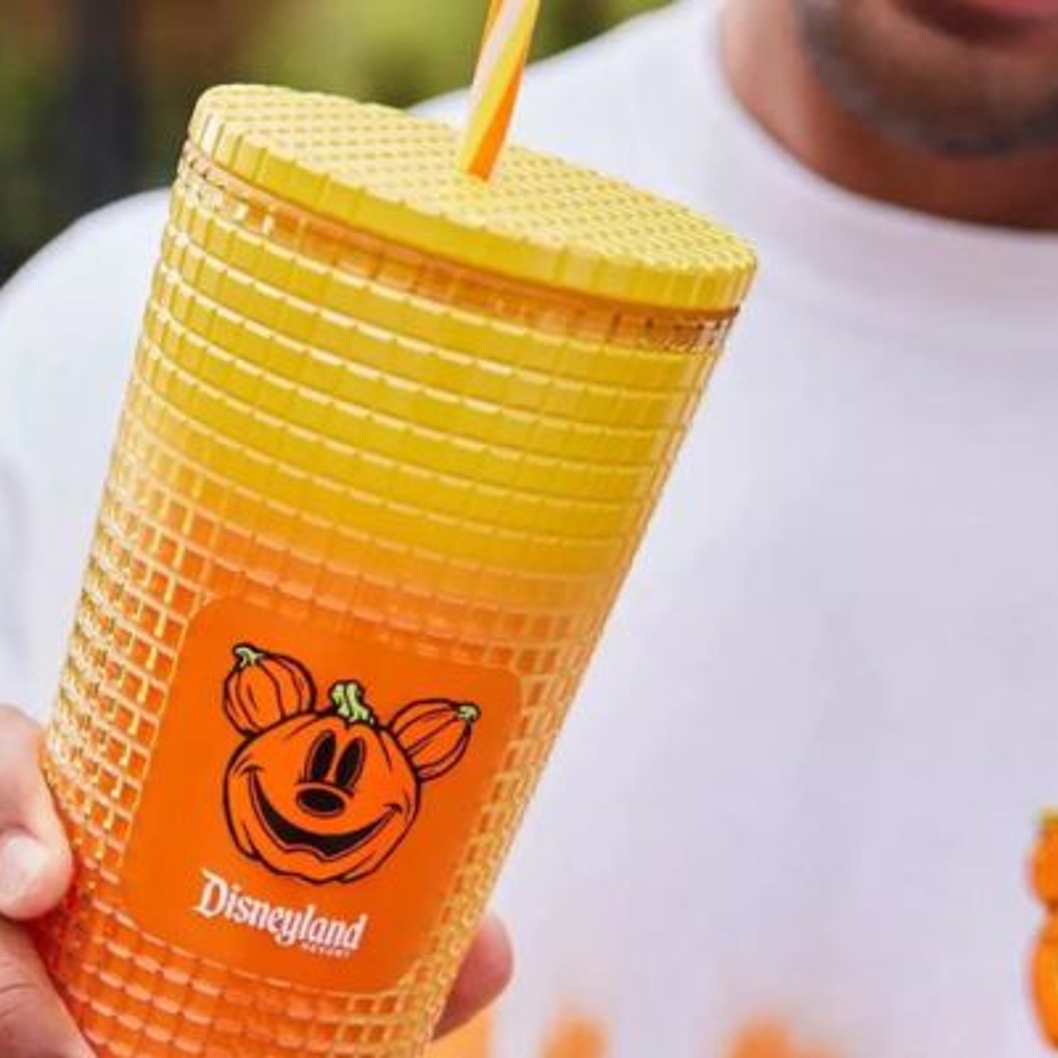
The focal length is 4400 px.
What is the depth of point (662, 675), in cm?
98.6
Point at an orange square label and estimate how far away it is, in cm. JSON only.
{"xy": [310, 797], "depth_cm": 78.4}
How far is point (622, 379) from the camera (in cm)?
77.1
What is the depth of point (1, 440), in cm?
104.2
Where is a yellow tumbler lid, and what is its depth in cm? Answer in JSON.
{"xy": [466, 207], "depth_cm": 76.5}
